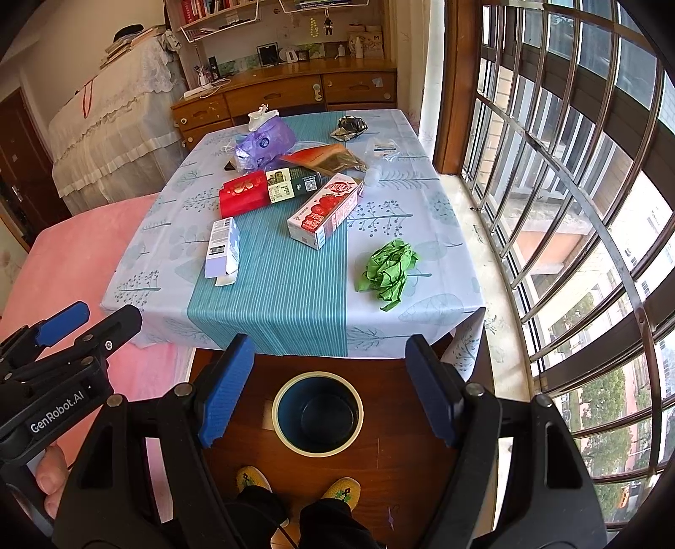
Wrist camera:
Input: What's the camera depth reading for the point at (551, 288) in mm?
Output: 455 millimetres
Input: Say which is nearer to the lens: the point at (493, 219) or the point at (441, 284).
Output: the point at (441, 284)
Input: how far is the point at (493, 219) from the point at (267, 188) in real life
(in mm)
Output: 749 millimetres
